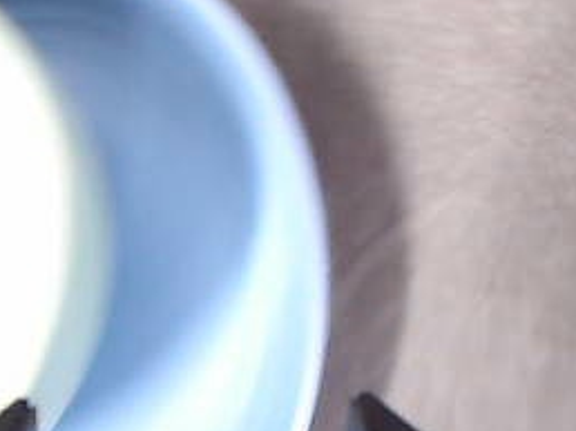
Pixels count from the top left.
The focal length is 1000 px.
The estimated depth of the point at (478, 137) from the camera is 9.0 in.
The depth of the point at (565, 197) is 8.7 in.
In camera coordinates, the point at (487, 48) has a depth of 9.1 in.
In this image, the depth of the point at (463, 273) is roughly 8.9 in.
The depth of the point at (347, 362) is 9.1 in.
The point at (478, 137) and the point at (92, 5) are 4.0 in apart.
